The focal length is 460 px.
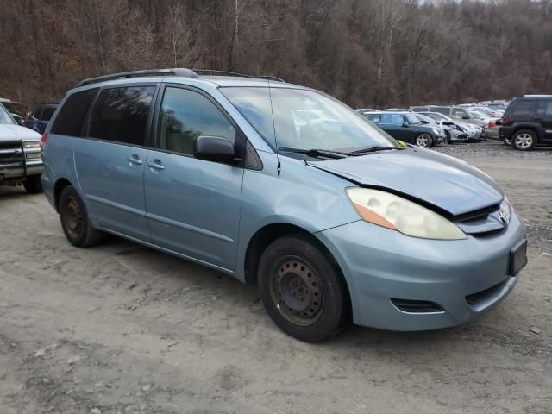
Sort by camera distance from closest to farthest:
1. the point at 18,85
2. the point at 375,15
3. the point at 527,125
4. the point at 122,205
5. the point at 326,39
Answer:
the point at 122,205, the point at 527,125, the point at 18,85, the point at 326,39, the point at 375,15

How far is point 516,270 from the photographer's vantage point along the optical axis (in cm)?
305

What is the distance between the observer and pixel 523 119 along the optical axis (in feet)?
56.6

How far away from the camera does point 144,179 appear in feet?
13.1

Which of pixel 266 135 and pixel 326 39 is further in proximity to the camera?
pixel 326 39

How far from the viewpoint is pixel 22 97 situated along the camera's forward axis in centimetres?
2617

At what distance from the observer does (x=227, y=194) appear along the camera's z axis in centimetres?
338

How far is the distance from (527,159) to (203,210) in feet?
45.2

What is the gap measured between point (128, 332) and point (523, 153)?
16.9m

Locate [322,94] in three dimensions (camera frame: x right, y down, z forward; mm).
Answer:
(452, -1102, 4500)

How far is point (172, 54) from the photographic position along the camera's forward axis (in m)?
26.6

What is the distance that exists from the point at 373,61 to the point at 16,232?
63.5 meters

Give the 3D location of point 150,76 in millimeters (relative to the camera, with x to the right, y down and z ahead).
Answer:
(-1187, -1236, 4348)

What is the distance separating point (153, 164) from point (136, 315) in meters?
1.26

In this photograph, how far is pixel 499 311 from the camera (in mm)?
3576

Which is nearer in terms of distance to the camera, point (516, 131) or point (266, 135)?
point (266, 135)

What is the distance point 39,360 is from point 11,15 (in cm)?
3048

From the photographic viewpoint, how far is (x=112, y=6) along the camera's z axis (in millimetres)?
23359

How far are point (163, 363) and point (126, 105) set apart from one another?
2531mm

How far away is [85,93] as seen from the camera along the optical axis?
5016 mm

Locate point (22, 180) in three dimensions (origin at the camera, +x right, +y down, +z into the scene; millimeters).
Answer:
(-4457, -463, 8094)

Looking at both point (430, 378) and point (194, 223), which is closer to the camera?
point (430, 378)

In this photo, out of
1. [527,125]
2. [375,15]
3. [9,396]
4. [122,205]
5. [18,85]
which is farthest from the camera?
[375,15]
